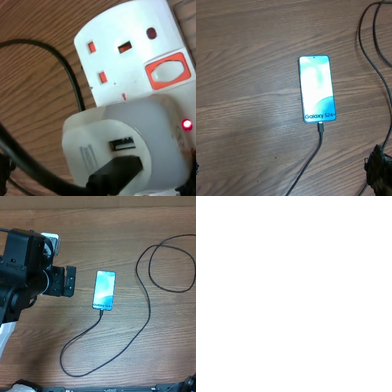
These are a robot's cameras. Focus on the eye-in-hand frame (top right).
Determine whether the charger at pixel <320, 136> is within 80 centimetres of the end-effector fingertips. (Y/N)
Answer:
Y.
